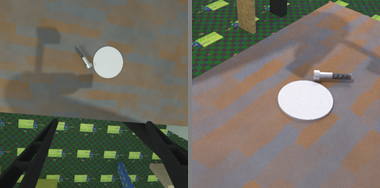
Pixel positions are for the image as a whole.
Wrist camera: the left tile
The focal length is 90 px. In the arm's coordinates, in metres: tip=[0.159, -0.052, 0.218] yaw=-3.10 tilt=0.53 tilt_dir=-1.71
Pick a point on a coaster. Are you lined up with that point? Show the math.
Coaster: pixel (107, 62)
Going straight down, the gripper lands at: (91, 98)
Gap right in the image ≈ 0.046 m
Gap up in the image ≈ 0.107 m
Image right, in the arm's axes = (cos(yaw), sin(yaw)) = (cos(-3.10), sin(-3.10)) = (-0.999, -0.042)
Image up, in the arm's axes = (-sin(yaw), cos(yaw)) = (0.042, -0.999)
Move = gap right × image right + gap up × image up = 0.046 × (-0.999, -0.042) + 0.107 × (0.042, -0.999) = (-0.041, -0.109) m
New position = tip + move = (0.159, -0.052) + (-0.041, -0.109) = (0.118, -0.161) m
Distance to move = √((-0.041)² + (-0.109)²) = 0.116 m
Lined up (within 0.02 m)? 0.116 ≥ 0.02, so no
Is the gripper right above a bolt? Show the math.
Bolt: pixel (84, 57)
Going straight down, the gripper lands at: (91, 98)
Gap right in the image ≈ -0.022 m
Gap up in the image ≈ 0.112 m
Image right, in the arm's axes = (cos(yaw), sin(yaw)) = (cos(-3.10), sin(-3.10)) = (-0.999, -0.042)
Image up, in the arm's axes = (-sin(yaw), cos(yaw)) = (0.042, -0.999)
Move = gap right × image right + gap up × image up = -0.022 × (-0.999, -0.042) + 0.112 × (0.042, -0.999) = (0.027, -0.111) m
New position = tip + move = (0.159, -0.052) + (0.027, -0.111) = (0.186, -0.163) m
Distance to move = √(0.027² + (-0.111)²) = 0.114 m
Lined up (within 0.02 m)? 0.114 ≥ 0.02, so no
